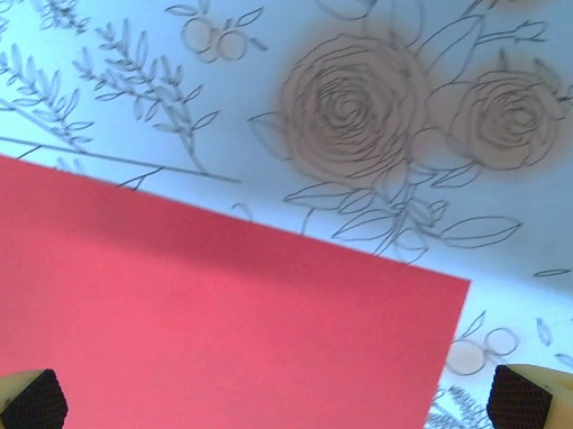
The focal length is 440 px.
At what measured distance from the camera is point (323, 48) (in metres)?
0.121

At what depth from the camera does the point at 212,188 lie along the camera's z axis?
12.9cm

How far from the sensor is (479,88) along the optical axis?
11.8cm

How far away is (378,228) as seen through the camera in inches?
4.92

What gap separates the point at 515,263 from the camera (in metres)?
0.122

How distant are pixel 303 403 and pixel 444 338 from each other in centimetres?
4.6

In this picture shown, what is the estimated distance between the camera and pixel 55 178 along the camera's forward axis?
5.27 inches

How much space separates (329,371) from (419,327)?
0.029 metres

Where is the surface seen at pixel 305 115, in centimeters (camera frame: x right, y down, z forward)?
(0.5, -2.8, 12.4)

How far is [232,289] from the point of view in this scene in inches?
5.18

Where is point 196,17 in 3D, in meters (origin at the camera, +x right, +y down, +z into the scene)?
(-0.026, -0.056, 0.124)

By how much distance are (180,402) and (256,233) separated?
0.061 meters

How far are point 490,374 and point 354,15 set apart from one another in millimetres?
108

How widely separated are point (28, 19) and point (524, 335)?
6.76 inches

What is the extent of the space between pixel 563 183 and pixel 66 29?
0.147m

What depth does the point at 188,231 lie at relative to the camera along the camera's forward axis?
0.131 metres

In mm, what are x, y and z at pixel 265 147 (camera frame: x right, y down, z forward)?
(-6, -19, 126)

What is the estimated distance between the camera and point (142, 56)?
0.127 meters
